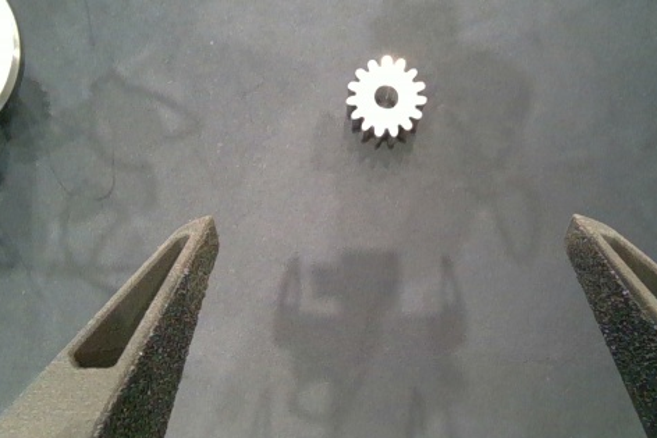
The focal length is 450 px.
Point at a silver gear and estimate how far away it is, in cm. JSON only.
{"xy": [386, 99], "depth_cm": 30.3}
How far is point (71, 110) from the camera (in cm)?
31.3
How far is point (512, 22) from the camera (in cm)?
31.2
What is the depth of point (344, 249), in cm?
31.3
